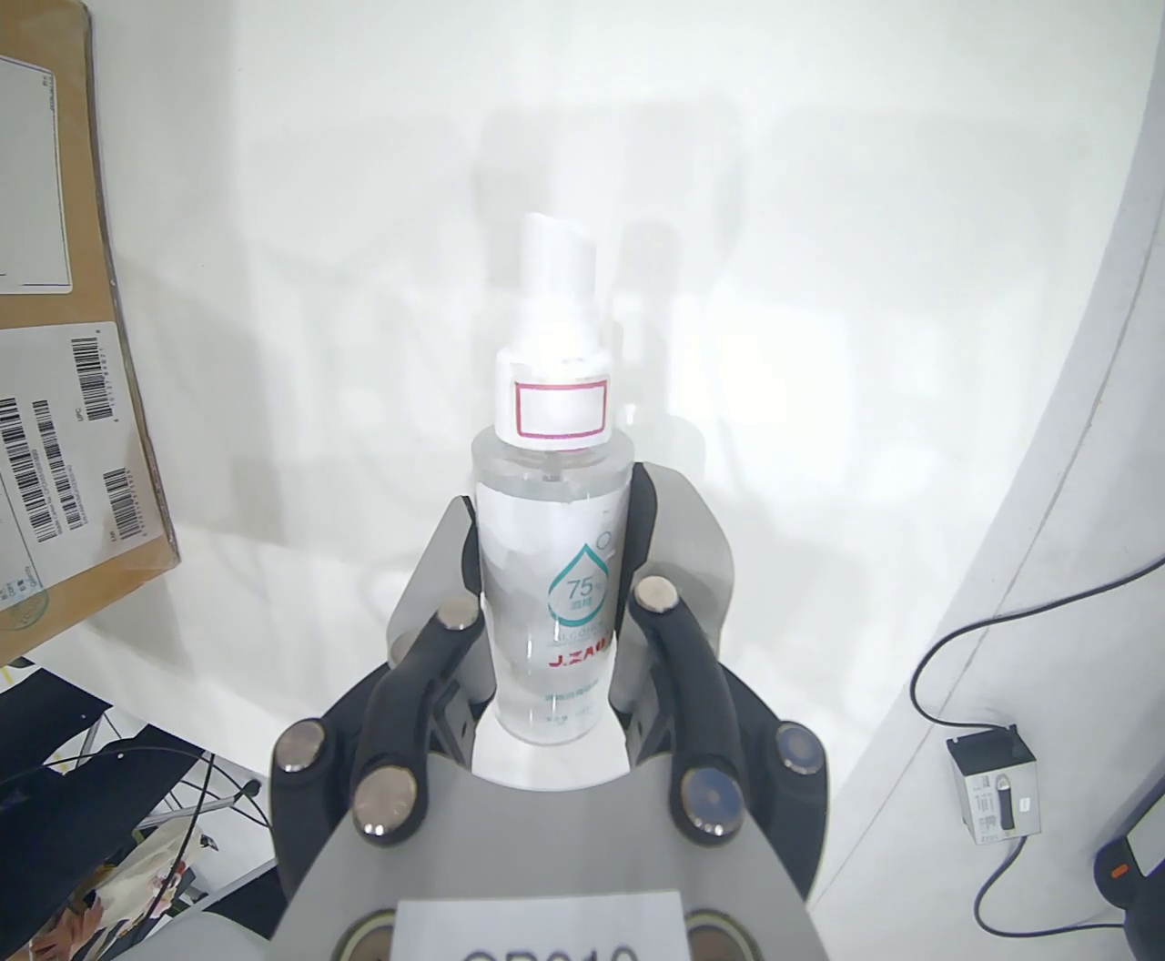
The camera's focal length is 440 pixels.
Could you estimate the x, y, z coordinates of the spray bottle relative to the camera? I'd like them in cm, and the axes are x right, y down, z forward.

-0.5, 0.1, 9.1

